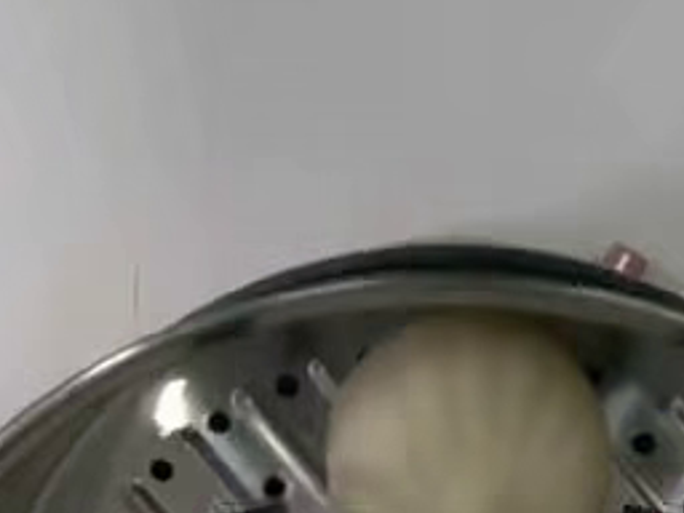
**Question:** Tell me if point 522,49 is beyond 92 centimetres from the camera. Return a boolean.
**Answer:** false

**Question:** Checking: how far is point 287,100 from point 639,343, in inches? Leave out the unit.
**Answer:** 8.4

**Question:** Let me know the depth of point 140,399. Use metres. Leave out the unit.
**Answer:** 0.250

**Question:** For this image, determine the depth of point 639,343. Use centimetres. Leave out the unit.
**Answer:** 23.5

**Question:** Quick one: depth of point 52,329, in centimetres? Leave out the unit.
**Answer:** 41.4

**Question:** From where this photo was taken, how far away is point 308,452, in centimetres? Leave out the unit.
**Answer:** 25.0

